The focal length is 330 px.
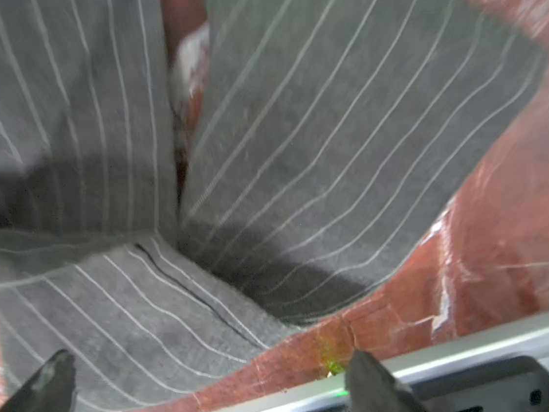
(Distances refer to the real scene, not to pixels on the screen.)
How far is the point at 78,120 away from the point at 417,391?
0.686 ft

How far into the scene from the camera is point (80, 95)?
11.0cm

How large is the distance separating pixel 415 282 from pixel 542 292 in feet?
0.22

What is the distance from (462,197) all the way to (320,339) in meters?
0.10

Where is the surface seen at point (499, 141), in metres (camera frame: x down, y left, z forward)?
(-0.028, -0.096, 0.167)

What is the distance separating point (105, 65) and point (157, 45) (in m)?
0.02

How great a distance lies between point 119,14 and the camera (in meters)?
0.11

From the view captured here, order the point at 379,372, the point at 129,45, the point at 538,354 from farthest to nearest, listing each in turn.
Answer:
the point at 538,354, the point at 129,45, the point at 379,372

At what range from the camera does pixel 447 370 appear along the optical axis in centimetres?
20.5

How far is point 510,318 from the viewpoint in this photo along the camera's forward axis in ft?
0.68

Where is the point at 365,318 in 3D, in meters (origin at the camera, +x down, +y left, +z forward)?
(0.054, -0.044, 0.189)

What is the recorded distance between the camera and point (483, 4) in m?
0.14

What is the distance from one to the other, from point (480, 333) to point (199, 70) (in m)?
0.19

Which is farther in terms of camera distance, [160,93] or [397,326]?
[397,326]

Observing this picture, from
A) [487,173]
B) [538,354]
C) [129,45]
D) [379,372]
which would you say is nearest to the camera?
[379,372]

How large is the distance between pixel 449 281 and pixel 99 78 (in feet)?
0.61

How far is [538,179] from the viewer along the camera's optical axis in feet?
0.59

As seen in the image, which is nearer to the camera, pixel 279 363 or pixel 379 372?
pixel 379 372

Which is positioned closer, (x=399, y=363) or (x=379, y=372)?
(x=379, y=372)

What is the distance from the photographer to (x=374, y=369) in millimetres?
90

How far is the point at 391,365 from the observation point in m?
0.20

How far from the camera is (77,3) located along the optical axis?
95 mm

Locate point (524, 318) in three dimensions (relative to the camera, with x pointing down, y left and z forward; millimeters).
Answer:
(53, -126, 208)
